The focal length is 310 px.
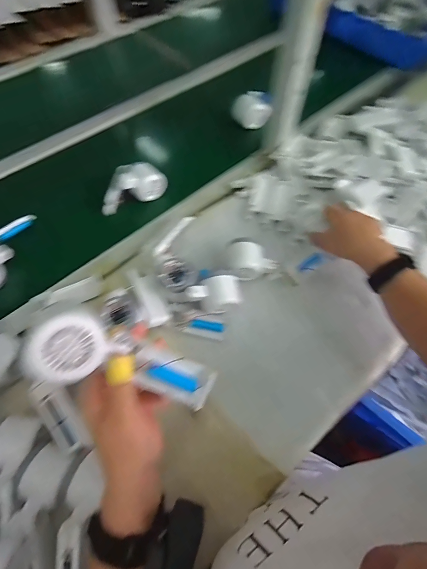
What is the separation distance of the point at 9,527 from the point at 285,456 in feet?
1.061

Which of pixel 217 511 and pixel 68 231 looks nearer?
pixel 217 511

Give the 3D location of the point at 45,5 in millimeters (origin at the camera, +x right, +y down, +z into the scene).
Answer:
(-464, -773, 848)

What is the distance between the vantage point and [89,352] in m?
0.256

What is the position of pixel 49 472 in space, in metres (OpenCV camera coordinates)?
(-0.189, 0.217, 0.354)

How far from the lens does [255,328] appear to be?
477 mm

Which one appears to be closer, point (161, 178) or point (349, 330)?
point (349, 330)

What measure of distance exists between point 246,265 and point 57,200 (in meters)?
0.403

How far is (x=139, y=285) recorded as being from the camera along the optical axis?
0.484 metres

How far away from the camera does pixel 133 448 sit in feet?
0.882

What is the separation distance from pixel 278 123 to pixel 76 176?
41.9 cm

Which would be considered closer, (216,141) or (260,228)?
(260,228)

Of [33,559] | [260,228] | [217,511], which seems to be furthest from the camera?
[260,228]

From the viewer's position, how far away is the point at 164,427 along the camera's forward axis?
42.5cm

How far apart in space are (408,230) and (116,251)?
1.671ft

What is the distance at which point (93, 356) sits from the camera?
259 millimetres

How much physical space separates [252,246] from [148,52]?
0.662 metres

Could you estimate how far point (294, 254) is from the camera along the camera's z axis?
0.536 metres

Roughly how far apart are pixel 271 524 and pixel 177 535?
8.3 centimetres

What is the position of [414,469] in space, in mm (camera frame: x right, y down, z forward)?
(164, 152, 250)

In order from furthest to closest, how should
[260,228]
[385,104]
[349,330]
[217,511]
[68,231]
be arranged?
[385,104] > [68,231] > [260,228] > [349,330] > [217,511]

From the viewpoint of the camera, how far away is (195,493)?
398 millimetres

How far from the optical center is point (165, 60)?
807 mm
